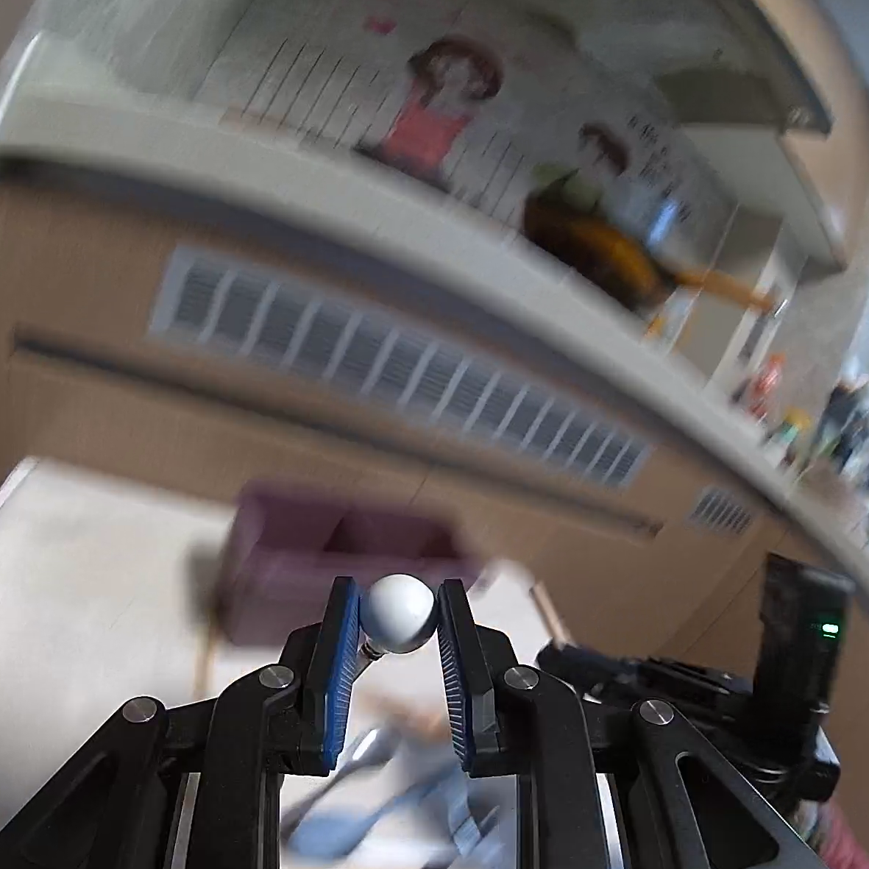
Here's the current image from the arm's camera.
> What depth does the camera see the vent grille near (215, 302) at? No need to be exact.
Estimated at 33 centimetres.
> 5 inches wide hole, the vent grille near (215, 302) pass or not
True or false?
True.
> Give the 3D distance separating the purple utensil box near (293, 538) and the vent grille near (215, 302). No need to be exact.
Approximately 20 centimetres.
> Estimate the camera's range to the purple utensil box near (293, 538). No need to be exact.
Maybe 35 centimetres.
